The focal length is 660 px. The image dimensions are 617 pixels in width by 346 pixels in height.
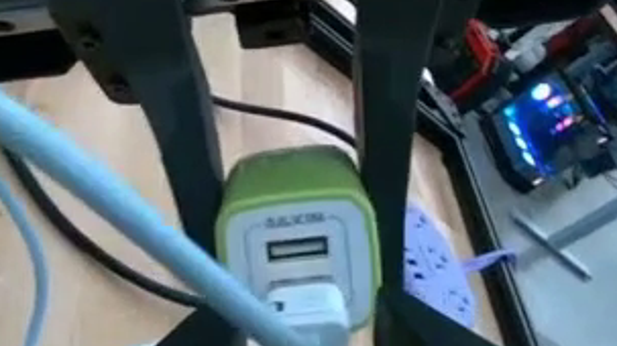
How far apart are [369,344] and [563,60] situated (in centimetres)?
337.6

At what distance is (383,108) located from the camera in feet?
0.48

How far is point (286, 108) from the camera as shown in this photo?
506mm

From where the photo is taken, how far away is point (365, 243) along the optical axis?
0.420 feet

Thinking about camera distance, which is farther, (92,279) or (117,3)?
(92,279)

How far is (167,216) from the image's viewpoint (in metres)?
0.34

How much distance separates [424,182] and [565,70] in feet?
10.06

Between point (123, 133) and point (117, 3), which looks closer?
point (117, 3)

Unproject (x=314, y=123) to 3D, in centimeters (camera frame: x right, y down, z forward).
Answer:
(0.3, -3.8, 50.8)

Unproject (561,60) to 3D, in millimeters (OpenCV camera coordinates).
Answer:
(1256, -563, 3460)

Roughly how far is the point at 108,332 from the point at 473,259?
0.35m

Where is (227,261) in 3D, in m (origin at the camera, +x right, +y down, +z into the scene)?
(-0.016, 0.018, 0.129)

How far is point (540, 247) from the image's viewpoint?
3029 millimetres

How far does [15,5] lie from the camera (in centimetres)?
16.8

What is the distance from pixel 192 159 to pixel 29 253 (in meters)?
0.14

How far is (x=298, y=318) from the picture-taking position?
0.11 metres

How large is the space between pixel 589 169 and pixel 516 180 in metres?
0.35

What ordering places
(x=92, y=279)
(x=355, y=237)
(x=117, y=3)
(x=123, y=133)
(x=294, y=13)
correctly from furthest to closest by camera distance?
(x=123, y=133) > (x=92, y=279) > (x=294, y=13) > (x=117, y=3) > (x=355, y=237)

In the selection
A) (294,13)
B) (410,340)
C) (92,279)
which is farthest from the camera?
(92,279)

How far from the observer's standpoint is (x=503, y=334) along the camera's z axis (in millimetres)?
546

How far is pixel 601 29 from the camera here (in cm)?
336.3

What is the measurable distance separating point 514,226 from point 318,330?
299.7 centimetres
